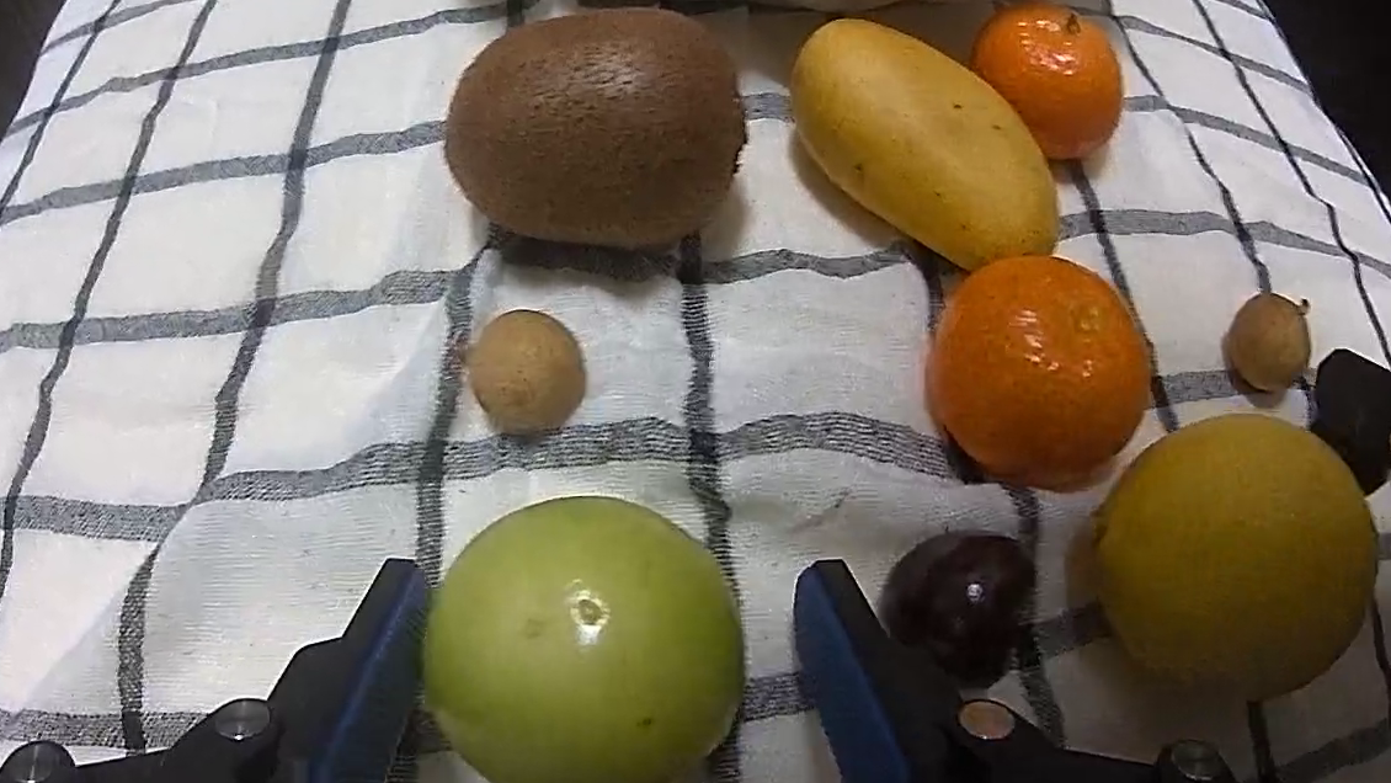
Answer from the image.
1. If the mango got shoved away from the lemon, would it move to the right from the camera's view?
No
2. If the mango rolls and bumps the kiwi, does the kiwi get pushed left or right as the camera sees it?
Left
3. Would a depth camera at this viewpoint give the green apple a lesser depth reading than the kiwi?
Yes
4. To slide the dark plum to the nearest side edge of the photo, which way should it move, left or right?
Right
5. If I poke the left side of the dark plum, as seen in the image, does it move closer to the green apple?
No
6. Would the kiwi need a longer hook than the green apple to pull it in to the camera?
Yes
